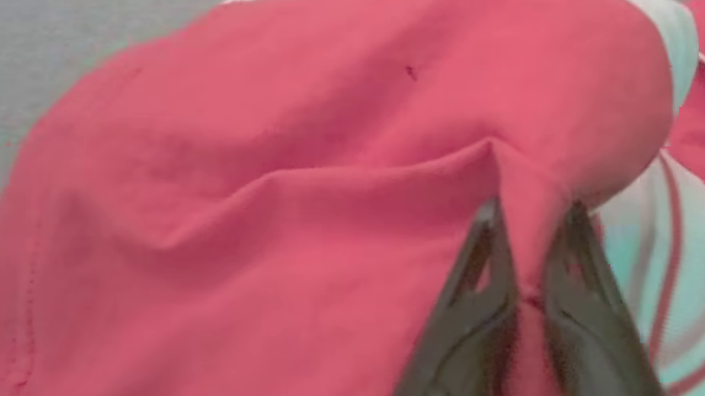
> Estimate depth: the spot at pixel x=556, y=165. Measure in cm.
9.2
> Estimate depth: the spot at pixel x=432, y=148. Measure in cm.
11.4
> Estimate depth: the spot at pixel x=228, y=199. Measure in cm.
13.3
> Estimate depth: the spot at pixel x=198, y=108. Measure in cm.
15.0
